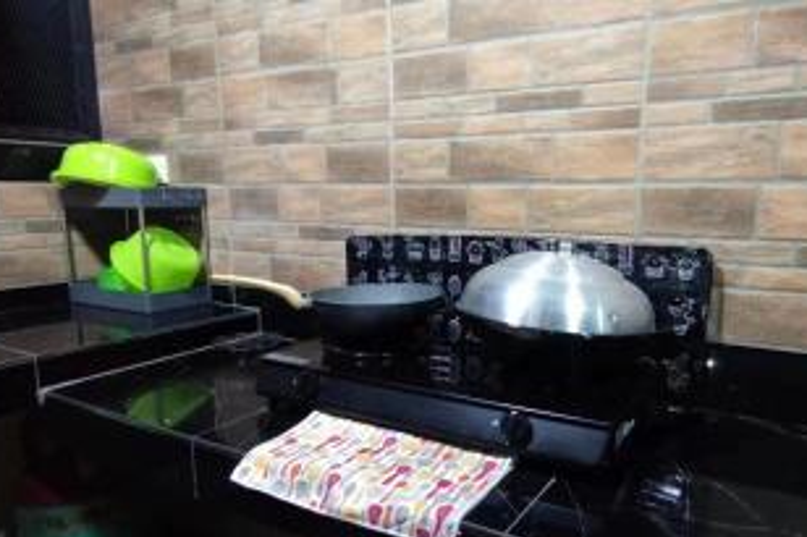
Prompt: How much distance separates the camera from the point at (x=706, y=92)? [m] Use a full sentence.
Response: Along the camera's viewing axis, the point at (x=706, y=92) is 1.321 m out.

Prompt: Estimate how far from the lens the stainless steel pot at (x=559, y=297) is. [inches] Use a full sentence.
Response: The camera sees the stainless steel pot at (x=559, y=297) at a depth of 47.8 in.

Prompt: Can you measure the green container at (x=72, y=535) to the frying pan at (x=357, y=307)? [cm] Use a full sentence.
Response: distance from the green container at (x=72, y=535) to the frying pan at (x=357, y=307) is roughly 93.1 cm

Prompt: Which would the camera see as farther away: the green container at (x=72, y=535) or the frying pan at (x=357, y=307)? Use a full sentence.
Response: Of the green container at (x=72, y=535) and the frying pan at (x=357, y=307), the more remote from the camera is the green container.

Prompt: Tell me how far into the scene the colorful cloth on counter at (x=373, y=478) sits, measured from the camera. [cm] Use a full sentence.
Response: In camera coordinates, the colorful cloth on counter at (x=373, y=478) has a depth of 107.8 cm.

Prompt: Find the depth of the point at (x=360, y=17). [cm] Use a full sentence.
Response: Seen from the camera, the point at (x=360, y=17) lies at a depth of 166.4 cm.

